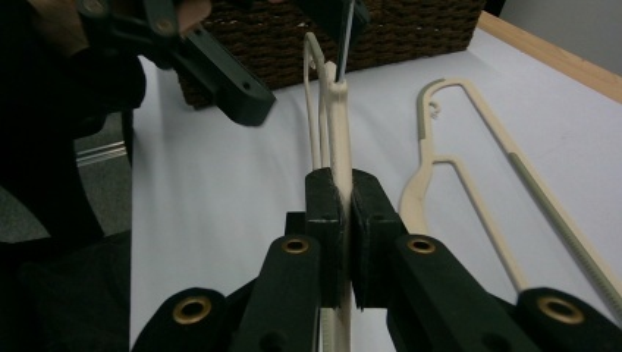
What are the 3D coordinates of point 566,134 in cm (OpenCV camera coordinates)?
(25.1, -4.1, 31.0)

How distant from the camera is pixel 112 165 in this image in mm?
1269

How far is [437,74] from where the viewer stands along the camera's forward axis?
0.394 metres

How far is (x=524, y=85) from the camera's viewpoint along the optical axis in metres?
0.369

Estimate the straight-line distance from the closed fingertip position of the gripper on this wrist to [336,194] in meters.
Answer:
0.021

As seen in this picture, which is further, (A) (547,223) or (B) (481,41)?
(B) (481,41)

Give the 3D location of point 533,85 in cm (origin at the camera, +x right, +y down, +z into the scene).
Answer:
(25.9, -10.5, 36.8)

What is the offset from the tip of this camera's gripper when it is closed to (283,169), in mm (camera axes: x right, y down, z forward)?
(-33, -12, 180)

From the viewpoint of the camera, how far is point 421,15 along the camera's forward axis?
0.374m

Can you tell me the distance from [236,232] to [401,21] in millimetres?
302

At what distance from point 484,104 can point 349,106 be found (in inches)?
5.71

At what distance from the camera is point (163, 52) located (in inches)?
4.64

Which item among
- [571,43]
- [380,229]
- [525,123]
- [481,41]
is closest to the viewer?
[380,229]

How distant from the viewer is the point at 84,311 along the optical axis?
1.032 ft

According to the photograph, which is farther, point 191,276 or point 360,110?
point 360,110

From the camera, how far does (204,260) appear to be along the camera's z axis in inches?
9.12

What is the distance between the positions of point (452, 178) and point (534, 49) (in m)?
0.330

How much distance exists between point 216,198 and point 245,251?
0.198ft

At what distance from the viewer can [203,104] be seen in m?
0.360

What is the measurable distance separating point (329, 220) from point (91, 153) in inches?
61.01

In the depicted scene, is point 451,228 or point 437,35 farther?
point 437,35

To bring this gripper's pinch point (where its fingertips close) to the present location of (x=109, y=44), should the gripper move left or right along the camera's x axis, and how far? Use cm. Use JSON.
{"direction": "left", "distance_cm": 8.1}

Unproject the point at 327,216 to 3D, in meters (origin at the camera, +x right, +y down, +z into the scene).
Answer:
(0.004, 0.010, 0.079)

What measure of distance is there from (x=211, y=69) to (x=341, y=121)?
2.09 inches

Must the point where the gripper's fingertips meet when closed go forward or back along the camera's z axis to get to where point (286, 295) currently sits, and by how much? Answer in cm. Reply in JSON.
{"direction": "back", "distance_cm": 5.6}

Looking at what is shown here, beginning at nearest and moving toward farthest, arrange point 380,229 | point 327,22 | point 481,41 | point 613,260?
point 380,229
point 327,22
point 613,260
point 481,41

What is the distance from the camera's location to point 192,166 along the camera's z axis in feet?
0.981
